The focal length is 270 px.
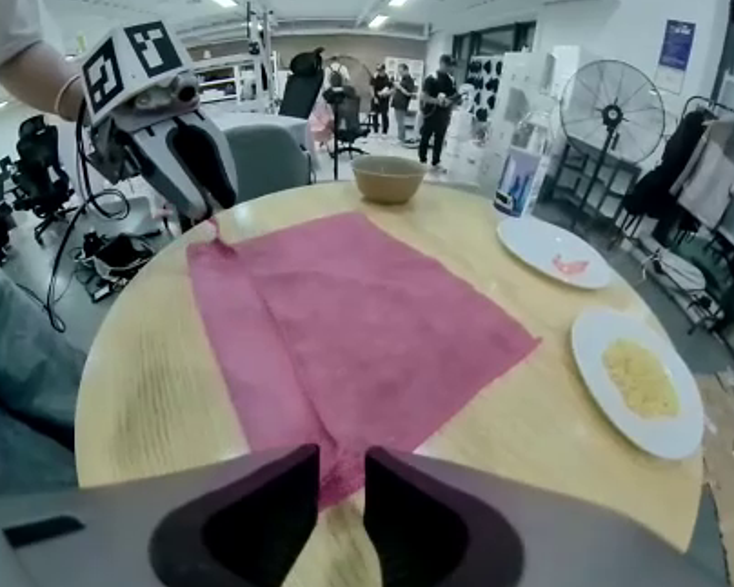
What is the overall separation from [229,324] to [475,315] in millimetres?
203

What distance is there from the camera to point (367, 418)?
0.499ft

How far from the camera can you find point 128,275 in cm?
128.3

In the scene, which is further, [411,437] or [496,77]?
[496,77]

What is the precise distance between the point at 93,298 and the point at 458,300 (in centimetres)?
190.5

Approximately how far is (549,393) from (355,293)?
172 mm

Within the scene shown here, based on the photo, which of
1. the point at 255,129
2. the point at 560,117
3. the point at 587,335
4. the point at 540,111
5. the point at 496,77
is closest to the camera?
the point at 587,335

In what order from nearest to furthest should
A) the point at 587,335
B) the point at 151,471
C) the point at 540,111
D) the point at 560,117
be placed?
1. the point at 151,471
2. the point at 587,335
3. the point at 540,111
4. the point at 560,117

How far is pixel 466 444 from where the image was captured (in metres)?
0.143

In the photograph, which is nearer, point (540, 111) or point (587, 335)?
point (587, 335)

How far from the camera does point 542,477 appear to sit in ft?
0.415

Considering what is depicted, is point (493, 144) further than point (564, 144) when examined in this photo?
Yes

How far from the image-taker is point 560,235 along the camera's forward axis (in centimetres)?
35.0

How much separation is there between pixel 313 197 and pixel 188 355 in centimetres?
30.9

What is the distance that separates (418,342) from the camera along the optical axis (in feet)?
0.655

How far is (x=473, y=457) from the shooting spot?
13.7 cm

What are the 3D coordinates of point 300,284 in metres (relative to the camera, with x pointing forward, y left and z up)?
(0.243, 0.060, 0.009)

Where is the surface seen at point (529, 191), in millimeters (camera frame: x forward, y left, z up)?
(351, -230, 145)

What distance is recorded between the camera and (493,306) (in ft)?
0.775

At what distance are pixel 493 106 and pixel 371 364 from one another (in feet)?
13.999

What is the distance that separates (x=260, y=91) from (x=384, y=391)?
2974 millimetres

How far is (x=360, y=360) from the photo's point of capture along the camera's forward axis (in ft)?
0.603

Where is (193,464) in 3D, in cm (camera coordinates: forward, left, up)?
(11.9, 9.6, -9.5)
